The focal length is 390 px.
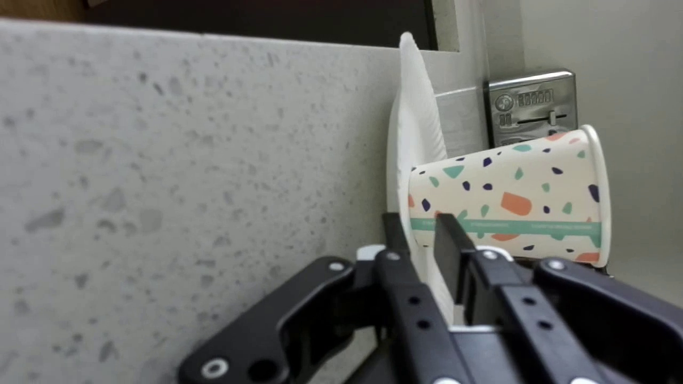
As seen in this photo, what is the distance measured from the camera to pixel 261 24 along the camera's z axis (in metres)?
0.73

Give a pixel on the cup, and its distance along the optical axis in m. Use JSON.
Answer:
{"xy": [507, 197], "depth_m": 0.194}

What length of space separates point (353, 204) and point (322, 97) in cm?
5.3

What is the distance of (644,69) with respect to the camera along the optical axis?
1034mm

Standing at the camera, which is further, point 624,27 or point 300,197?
point 624,27

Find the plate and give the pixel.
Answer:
[418,122]

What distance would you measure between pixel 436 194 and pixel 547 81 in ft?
2.65

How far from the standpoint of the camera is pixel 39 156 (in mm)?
67

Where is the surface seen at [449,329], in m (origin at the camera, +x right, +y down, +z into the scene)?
(0.024, 0.031, 0.088)

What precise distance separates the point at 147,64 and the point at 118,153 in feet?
0.07

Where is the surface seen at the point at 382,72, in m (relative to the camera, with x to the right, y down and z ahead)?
(0.024, -0.076, 0.244)

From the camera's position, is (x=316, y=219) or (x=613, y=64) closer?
(x=316, y=219)

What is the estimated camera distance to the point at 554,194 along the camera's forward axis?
0.595ft

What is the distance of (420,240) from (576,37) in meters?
1.12

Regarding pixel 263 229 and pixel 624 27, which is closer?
pixel 263 229

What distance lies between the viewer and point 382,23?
0.65m

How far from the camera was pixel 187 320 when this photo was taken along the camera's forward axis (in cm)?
9.2

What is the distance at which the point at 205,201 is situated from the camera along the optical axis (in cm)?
10.1

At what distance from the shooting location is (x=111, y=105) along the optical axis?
0.261 feet
